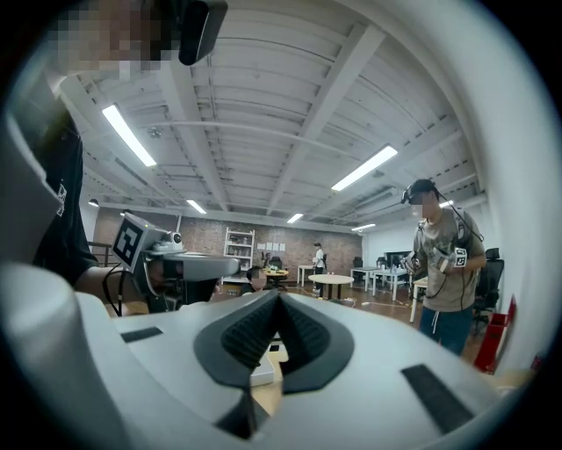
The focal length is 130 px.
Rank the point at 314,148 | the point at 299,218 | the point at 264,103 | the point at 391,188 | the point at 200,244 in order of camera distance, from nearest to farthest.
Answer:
the point at 264,103 < the point at 314,148 < the point at 391,188 < the point at 200,244 < the point at 299,218

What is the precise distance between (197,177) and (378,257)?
23.230 ft

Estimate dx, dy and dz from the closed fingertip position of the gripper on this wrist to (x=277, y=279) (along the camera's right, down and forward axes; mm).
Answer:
(-69, 1576, 3490)

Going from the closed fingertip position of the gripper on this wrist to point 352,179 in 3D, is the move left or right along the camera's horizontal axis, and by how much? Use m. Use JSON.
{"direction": "right", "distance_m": 1.155}

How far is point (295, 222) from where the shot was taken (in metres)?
5.380

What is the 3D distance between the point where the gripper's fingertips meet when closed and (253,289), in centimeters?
150.1

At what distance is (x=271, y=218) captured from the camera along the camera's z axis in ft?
17.163

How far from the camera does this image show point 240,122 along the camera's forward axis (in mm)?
1699

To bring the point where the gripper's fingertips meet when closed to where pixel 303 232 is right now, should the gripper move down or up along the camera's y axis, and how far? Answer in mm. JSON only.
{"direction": "down", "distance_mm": 347}

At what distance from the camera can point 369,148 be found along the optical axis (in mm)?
1893

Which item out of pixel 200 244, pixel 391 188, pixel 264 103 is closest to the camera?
pixel 264 103

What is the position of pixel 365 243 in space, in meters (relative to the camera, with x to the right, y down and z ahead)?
(3.883, 0.954, 5.330)

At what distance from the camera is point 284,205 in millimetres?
4686

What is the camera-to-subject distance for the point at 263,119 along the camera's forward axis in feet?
5.463

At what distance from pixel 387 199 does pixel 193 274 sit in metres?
4.133

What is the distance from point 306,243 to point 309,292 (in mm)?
1957

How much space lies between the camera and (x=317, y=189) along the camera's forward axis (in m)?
3.537

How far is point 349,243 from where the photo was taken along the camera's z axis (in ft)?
18.082

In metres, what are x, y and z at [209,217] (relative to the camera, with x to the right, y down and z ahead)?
(-2.661, -0.199, 4.673)

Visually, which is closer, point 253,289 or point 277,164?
point 253,289

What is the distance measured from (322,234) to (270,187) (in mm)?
3165

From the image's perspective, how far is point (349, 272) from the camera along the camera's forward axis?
16.958 ft

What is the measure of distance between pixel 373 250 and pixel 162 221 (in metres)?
8.790

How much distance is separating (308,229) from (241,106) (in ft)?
15.661

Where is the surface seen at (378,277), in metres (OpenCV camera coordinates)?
(4.094, 2.251, 4.491)

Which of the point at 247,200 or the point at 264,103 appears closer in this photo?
the point at 264,103
